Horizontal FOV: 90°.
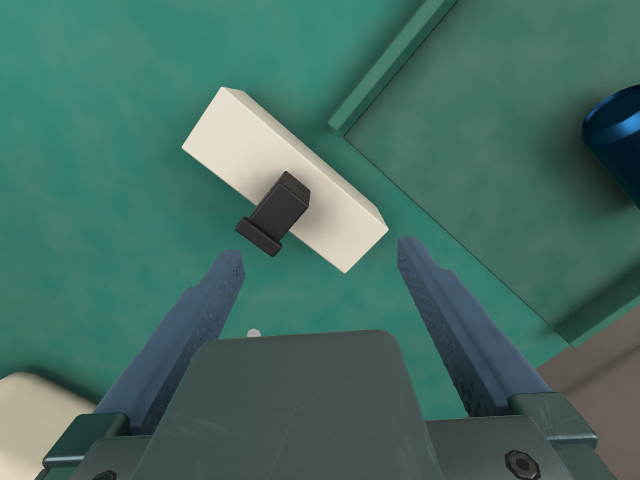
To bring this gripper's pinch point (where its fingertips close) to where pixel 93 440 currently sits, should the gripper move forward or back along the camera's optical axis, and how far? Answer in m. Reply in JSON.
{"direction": "back", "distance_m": 0.101}

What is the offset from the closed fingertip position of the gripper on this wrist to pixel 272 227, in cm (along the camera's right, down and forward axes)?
(-3.5, -1.9, 6.7)

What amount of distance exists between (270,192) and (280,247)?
4.1 cm

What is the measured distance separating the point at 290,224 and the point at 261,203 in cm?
2.6

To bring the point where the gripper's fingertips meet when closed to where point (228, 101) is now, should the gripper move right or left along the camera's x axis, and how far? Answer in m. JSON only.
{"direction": "left", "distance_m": 0.070}

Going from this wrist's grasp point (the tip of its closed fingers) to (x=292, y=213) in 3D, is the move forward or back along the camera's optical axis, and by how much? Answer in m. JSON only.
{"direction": "forward", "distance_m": 0.063}

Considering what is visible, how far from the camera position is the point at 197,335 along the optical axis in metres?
0.108

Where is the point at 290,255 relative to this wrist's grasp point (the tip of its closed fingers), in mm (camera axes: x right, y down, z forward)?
(-34, 9, 207)

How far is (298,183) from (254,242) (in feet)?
0.203

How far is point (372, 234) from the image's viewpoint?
0.942 feet

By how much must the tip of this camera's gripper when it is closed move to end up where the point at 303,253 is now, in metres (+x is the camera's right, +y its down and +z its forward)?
(-0.019, 0.006, 0.206)

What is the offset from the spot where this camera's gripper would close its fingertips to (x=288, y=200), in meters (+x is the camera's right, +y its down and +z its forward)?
(-0.022, -0.038, 0.059)

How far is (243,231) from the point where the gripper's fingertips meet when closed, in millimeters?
85

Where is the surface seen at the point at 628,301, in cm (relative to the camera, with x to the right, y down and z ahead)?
(35.0, 7.0, 36.2)

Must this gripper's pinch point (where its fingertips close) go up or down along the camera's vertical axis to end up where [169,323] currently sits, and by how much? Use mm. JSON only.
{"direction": "down", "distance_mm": 19}

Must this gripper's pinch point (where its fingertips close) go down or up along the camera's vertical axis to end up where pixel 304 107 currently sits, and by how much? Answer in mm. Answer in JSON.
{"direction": "up", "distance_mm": 139}

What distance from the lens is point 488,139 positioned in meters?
0.322

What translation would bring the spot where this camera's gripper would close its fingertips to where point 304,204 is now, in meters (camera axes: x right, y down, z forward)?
(-0.011, -0.035, 0.061)

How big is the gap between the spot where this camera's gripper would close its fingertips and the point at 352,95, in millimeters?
180

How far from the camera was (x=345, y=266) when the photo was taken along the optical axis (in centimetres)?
30.0
